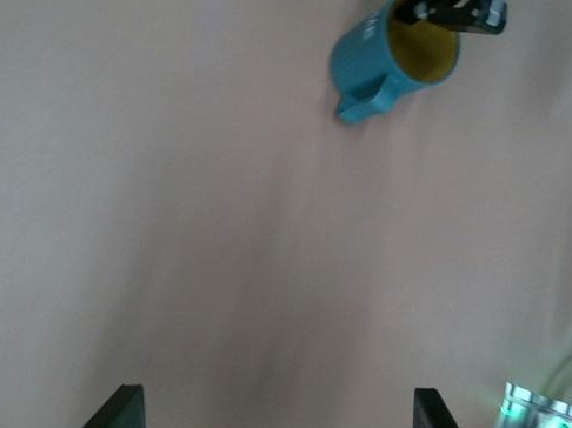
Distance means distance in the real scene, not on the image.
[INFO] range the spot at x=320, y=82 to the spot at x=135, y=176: 19.3 cm
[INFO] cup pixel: x=383, y=59
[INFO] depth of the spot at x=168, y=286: 38.0 cm
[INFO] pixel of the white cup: White cup not found
